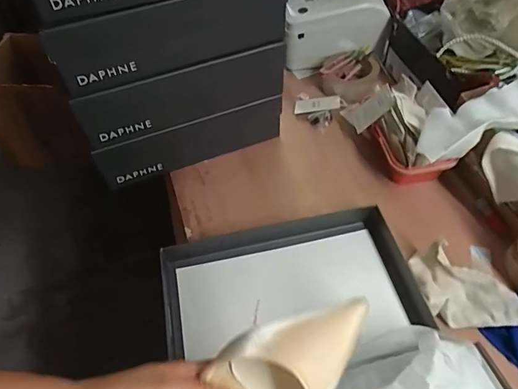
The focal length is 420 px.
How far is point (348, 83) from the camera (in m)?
0.769
